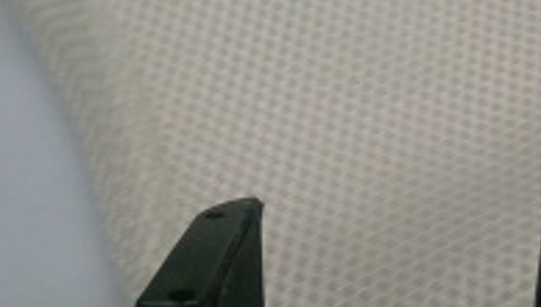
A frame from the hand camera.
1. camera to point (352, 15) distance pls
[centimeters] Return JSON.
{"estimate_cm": 19.5}
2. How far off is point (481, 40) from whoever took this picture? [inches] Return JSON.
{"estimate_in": 7.3}
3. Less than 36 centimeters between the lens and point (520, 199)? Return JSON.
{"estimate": true}
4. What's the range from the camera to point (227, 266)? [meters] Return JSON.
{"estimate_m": 0.078}
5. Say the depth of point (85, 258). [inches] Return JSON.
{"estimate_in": 6.2}
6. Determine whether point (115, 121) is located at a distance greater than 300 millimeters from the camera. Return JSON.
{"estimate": false}
